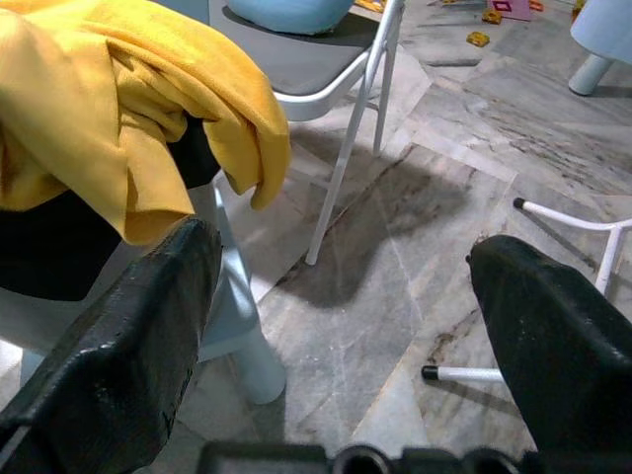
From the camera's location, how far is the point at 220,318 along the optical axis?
1.812 ft

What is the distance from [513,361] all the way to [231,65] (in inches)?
10.00

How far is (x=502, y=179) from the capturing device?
1153mm

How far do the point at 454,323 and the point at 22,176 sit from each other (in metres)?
0.852

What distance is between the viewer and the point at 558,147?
125.1 centimetres

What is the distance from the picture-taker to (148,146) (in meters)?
0.245

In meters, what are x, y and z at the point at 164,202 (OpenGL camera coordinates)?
(-0.091, 0.020, -0.239)

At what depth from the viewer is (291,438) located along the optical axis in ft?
2.422

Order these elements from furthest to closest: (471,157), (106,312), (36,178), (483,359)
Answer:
(471,157) → (483,359) → (36,178) → (106,312)

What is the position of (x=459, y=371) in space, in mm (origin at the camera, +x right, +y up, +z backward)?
(281, -264, -774)

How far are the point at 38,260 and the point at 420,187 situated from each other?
1012 millimetres

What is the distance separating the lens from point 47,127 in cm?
20.6

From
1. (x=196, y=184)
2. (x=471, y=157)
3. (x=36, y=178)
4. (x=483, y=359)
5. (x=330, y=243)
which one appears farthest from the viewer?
(x=471, y=157)

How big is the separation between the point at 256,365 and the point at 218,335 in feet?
0.502

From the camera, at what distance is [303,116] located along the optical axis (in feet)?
2.155

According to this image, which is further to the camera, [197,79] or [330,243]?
[330,243]

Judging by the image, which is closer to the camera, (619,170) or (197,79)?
(197,79)

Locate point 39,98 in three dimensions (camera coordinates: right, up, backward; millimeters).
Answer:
(-145, 73, -205)

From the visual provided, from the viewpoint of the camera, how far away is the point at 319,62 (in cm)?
71.1

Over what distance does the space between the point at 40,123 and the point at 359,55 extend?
0.653m

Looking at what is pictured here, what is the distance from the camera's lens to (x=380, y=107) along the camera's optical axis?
41.10 inches

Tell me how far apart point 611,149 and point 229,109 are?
1426 millimetres

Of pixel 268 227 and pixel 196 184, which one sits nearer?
pixel 196 184
